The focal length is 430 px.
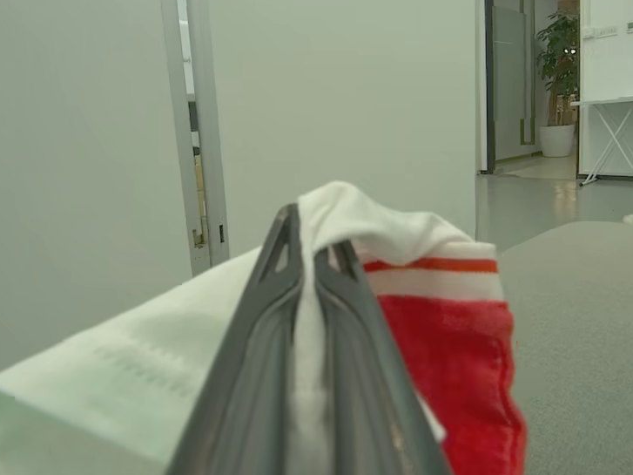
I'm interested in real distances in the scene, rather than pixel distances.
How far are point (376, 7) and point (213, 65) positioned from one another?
49.7 centimetres

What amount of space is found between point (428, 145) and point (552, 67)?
446.0 cm

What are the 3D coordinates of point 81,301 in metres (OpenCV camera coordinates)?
(-0.380, 0.103, 0.678)

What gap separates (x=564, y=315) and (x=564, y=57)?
503.0cm

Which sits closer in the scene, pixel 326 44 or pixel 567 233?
pixel 326 44

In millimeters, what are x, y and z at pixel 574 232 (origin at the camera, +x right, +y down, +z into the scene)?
(632, -14, 1070)

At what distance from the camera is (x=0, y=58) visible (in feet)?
1.787

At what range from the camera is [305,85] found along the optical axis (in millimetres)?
909

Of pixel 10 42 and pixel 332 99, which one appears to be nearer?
pixel 10 42

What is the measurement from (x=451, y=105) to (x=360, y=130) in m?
0.409

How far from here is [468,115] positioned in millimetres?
1343

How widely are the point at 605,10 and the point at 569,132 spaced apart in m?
1.729

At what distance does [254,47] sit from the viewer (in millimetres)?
811

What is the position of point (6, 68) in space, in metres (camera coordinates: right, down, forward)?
(-0.440, -0.238, 0.552)

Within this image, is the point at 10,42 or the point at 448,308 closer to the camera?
the point at 448,308

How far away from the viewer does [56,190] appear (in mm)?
625

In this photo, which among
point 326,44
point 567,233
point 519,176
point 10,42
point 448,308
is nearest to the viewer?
point 448,308

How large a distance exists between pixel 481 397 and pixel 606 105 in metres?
4.359

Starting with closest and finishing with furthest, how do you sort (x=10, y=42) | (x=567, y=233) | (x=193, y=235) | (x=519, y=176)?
(x=10, y=42) → (x=193, y=235) → (x=567, y=233) → (x=519, y=176)

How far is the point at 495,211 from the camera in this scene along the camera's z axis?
313.7 cm

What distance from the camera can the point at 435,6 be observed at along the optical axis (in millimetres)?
1170

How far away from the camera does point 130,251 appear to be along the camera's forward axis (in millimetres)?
719

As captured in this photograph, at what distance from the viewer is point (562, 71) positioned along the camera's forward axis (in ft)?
15.218
